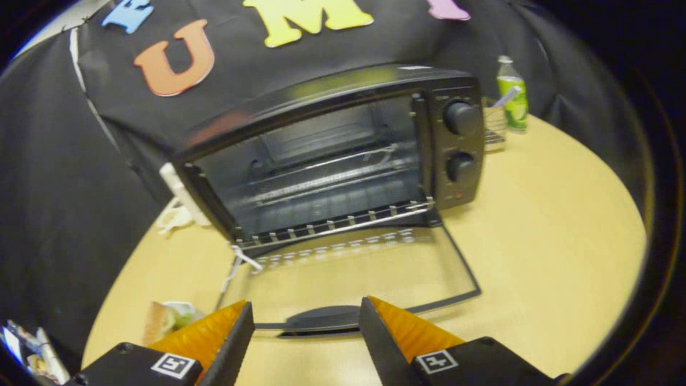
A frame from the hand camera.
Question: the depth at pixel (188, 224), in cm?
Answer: 47.3 centimetres.

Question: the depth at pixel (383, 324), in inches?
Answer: 4.1 inches.

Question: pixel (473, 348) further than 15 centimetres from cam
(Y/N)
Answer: N.

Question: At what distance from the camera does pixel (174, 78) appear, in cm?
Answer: 60.9 centimetres.

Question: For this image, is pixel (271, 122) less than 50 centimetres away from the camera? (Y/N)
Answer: Y.

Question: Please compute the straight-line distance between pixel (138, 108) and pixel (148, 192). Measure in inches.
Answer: 17.5 inches.

